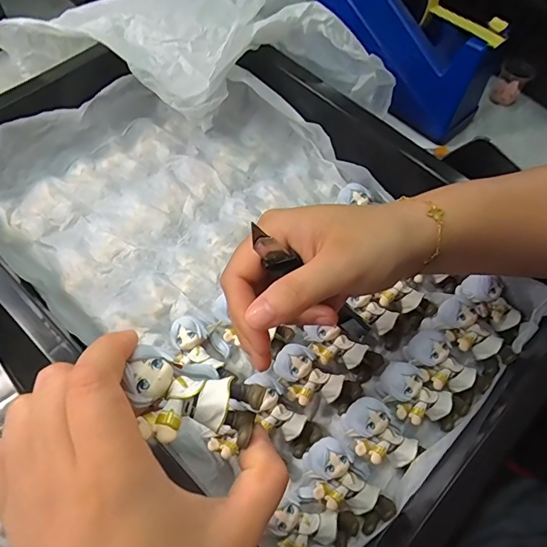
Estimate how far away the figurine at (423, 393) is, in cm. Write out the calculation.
Edges: (378, 383), (458, 416)
Actual size ≈ 6.1 cm
Apparent size = √((458 - 378)² + (416 - 383)²) = 87 px
Focal length ≈ 430 px
Distance from the camera = focal length × actual size / apparent size = 430 × 6.1 / 87 = 30.1 cm
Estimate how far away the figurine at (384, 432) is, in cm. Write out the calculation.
Edges: (349, 406), (404, 467)
Actual size ≈ 5.6 cm
Apparent size = √((404 - 349)² + (467 - 406)²) = 82 px
Distance from the camera = focal length × actual size / apparent size = 430 × 5.6 / 82 = 29.4 cm
